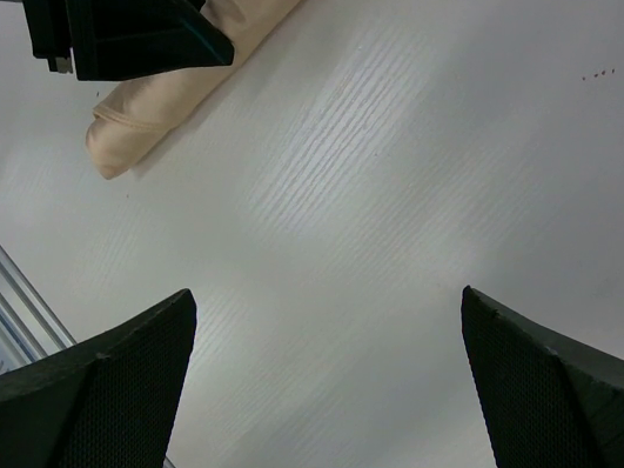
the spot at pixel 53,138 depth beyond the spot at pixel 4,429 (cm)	33.4
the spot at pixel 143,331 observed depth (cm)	10.9
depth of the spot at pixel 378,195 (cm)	27.2
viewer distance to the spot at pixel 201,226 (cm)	34.0
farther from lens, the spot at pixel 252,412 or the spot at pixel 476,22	spot at pixel 252,412
